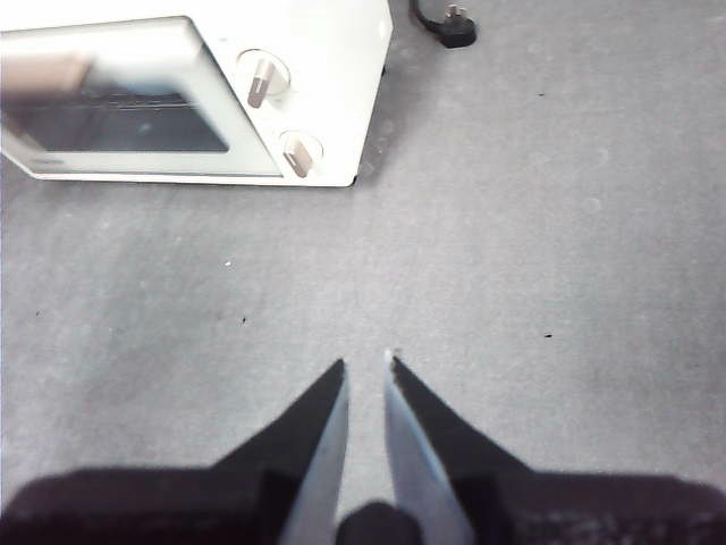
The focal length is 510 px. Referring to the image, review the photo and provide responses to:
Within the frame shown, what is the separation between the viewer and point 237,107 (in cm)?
38.5

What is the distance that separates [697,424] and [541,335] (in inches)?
4.29

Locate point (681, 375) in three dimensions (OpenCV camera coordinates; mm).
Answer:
(207, 70, 344)

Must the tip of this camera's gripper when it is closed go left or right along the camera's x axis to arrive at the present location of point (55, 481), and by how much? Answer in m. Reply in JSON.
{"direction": "left", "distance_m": 0.034}

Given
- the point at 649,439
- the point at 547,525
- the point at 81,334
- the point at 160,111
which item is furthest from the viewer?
the point at 81,334

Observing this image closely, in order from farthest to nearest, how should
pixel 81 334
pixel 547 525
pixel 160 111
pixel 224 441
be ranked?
pixel 81 334 → pixel 160 111 → pixel 224 441 → pixel 547 525

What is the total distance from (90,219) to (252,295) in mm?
222

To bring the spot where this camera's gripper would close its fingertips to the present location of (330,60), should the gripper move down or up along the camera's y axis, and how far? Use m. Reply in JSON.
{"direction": "up", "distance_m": 0.179}

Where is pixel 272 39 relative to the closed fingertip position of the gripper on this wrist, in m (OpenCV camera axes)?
(-0.062, -0.171, 0.187)

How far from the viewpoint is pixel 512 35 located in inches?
21.04

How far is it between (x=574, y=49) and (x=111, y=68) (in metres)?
0.417

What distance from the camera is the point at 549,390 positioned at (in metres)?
0.358

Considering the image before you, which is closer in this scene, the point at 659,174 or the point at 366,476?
the point at 366,476

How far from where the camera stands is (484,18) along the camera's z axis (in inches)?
21.91

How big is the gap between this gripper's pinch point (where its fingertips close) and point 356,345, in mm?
274

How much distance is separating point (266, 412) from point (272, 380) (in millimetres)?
25

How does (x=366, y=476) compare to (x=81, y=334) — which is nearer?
(x=366, y=476)

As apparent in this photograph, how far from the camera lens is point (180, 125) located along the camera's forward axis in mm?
425

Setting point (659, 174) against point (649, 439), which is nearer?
point (649, 439)

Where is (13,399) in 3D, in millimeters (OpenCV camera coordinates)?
(-316, 113, 450)

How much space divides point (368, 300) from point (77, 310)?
0.918ft

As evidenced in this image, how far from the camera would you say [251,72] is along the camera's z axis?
34.6 cm

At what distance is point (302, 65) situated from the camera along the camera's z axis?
0.338 meters

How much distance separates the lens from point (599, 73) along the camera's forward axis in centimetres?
48.5

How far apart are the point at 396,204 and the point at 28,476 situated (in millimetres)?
377

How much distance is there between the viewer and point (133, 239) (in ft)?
1.679

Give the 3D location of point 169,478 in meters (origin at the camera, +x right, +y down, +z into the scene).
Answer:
(-0.022, 0.023, 0.056)
